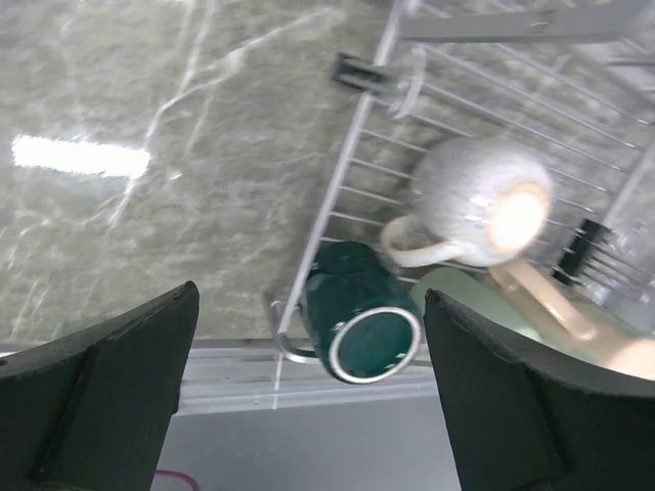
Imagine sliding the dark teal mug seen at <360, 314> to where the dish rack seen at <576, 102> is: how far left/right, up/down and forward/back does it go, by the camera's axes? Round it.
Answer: 0.23 m right, then 0.19 m up, then 0.13 m forward
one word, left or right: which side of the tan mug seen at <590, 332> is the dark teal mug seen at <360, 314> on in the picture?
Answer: left
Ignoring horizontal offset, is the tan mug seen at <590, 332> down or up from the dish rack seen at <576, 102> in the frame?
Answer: down
